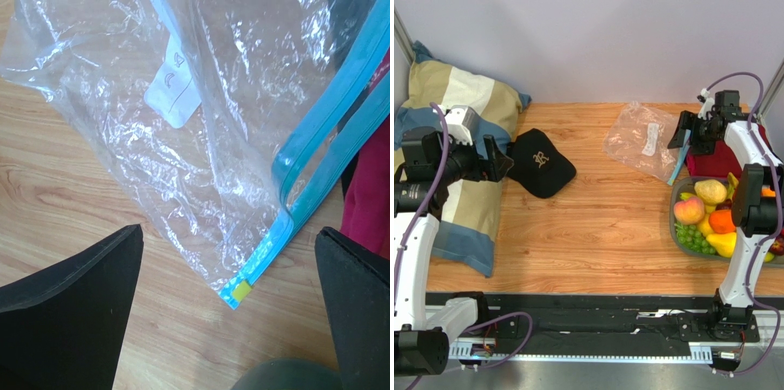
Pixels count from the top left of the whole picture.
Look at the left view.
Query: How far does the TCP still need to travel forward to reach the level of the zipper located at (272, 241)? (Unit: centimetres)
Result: 2.9 centimetres
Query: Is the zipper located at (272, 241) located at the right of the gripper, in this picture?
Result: yes
